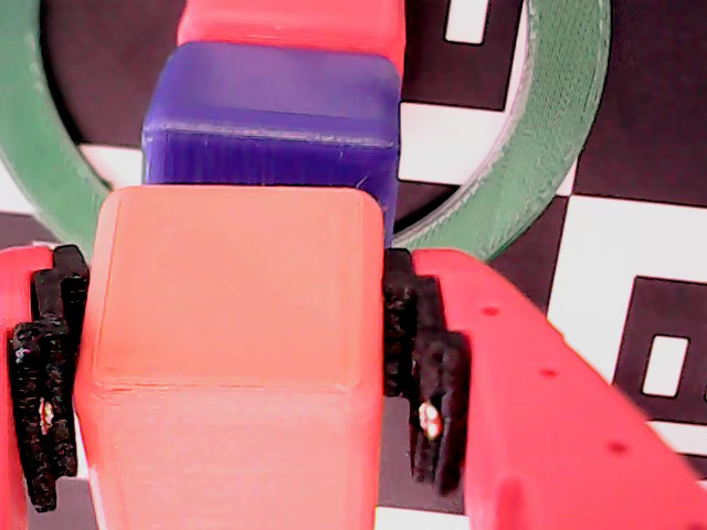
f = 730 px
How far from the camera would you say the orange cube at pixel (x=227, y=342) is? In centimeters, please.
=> 10.4
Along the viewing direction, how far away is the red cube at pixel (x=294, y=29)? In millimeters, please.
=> 152
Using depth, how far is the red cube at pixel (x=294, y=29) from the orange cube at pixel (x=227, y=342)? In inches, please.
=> 3.1
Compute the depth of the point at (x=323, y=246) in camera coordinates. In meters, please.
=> 0.114
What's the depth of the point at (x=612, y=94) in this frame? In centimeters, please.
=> 18.7
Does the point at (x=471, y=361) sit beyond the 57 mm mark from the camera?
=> yes
